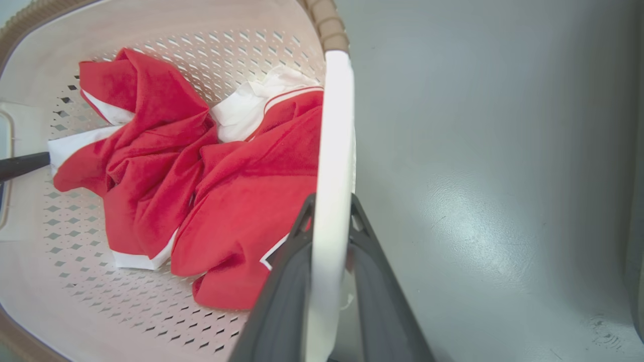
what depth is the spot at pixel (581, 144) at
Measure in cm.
33.6

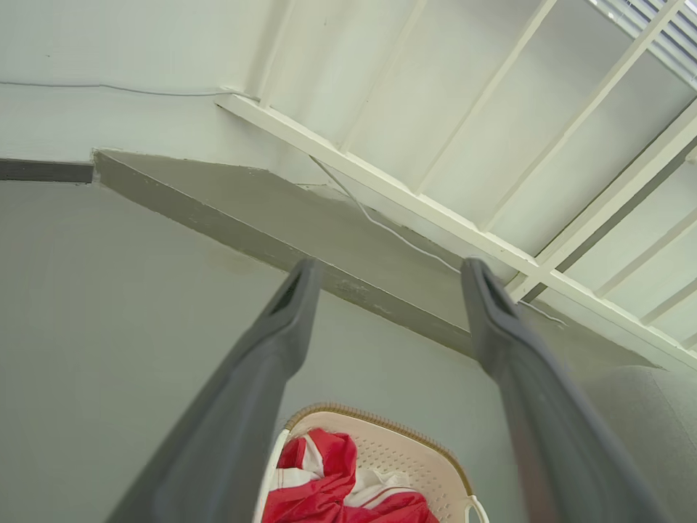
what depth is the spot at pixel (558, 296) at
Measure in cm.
113.2

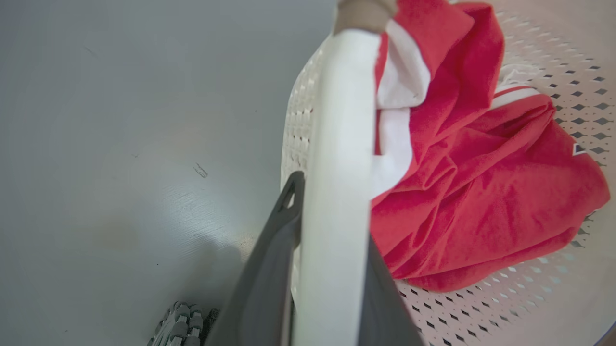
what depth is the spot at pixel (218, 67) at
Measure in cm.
30.9

